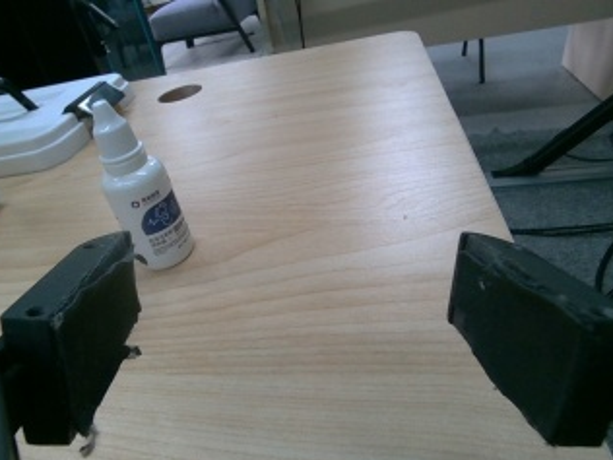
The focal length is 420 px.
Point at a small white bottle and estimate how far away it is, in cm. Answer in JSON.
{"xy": [138, 191], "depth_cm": 18.7}
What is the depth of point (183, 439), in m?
0.138
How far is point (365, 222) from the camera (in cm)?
20.6
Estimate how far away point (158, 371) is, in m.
0.163
